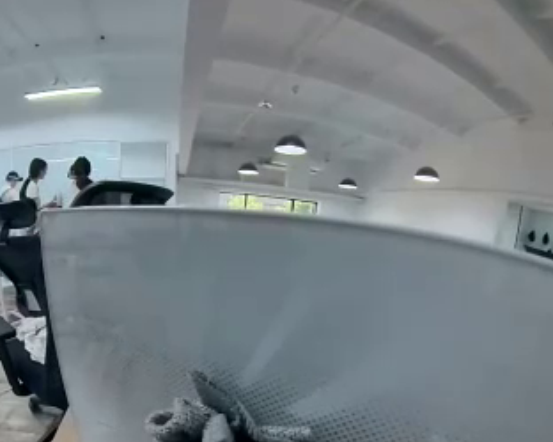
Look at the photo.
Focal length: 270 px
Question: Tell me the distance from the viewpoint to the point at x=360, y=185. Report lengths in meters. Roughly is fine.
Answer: 7.63 m, roughly.

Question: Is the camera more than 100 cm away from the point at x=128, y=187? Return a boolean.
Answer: false

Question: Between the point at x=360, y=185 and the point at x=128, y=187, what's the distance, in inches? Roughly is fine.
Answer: approx 296 in

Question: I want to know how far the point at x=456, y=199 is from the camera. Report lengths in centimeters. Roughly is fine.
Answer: Looks like 577 cm.

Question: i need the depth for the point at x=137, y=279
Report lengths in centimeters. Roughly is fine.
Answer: 12 cm, roughly.

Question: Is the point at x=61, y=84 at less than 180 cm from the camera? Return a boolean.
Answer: false

